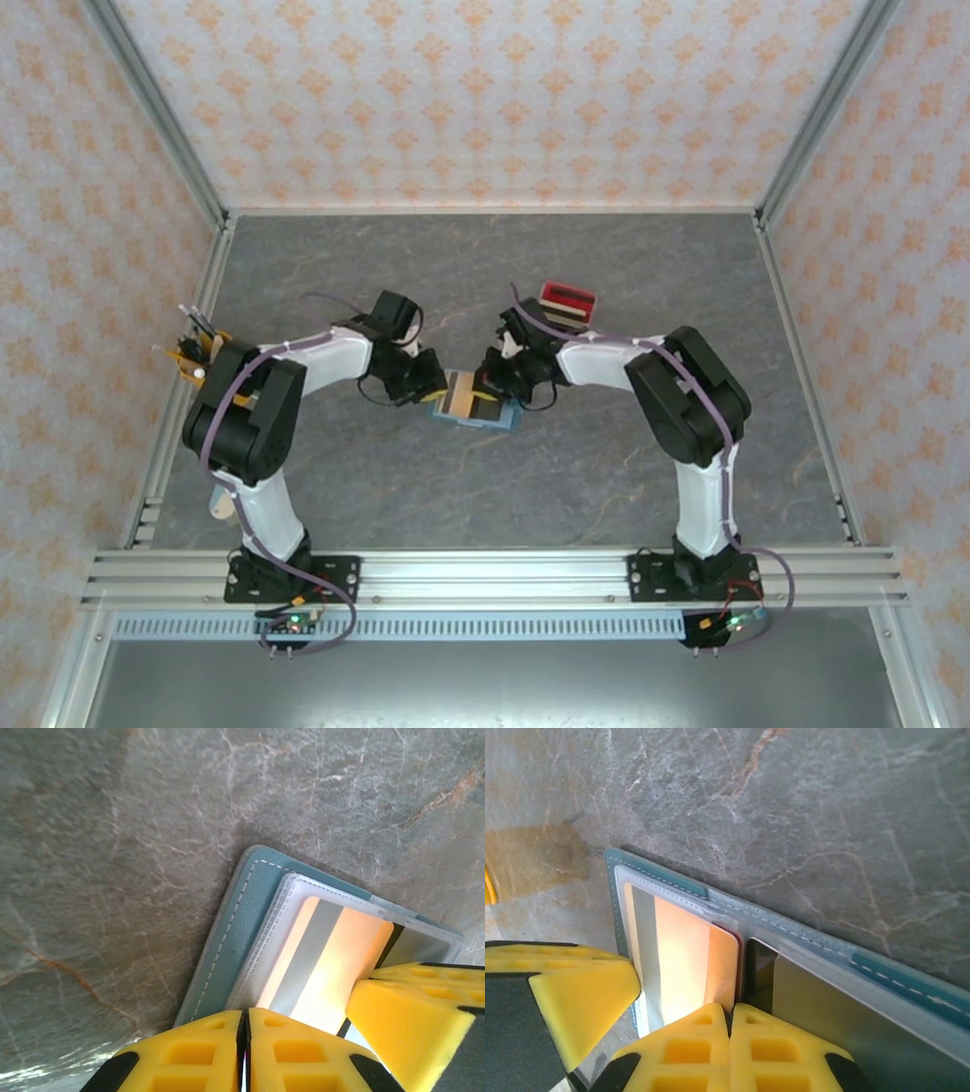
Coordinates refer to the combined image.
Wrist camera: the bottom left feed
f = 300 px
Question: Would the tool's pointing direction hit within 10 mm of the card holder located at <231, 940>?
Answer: Nope.

